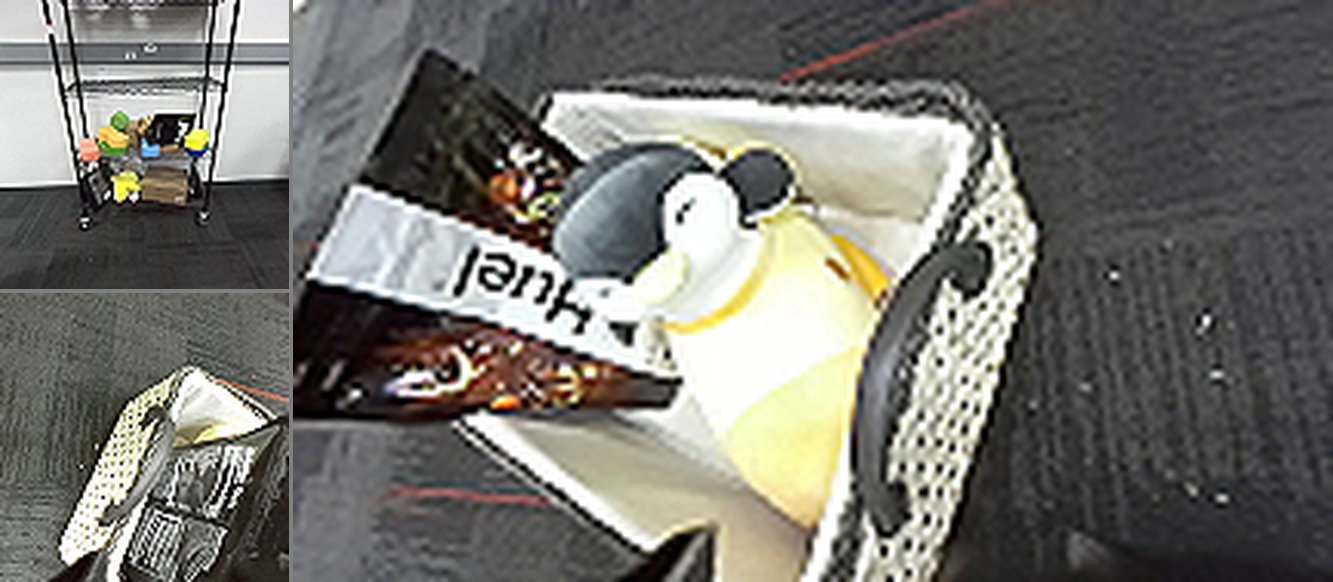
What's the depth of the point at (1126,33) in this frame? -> I'd estimate 41.2 cm.
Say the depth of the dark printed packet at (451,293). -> Looks like 36.9 cm.
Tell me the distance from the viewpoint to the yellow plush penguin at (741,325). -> The camera is 33.2 cm from the yellow plush penguin at (741,325).
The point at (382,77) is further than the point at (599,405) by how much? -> The point at (382,77) sits 71.8 cm further back.
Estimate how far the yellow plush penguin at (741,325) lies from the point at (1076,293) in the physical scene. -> Approximately 23.7 cm.
